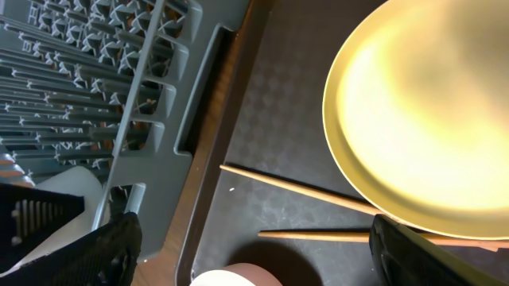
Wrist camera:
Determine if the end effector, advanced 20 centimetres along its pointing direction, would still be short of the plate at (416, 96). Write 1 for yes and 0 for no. 0
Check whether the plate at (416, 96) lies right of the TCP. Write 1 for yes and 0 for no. 1
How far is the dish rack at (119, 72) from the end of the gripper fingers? 13.9 inches in a straight line.
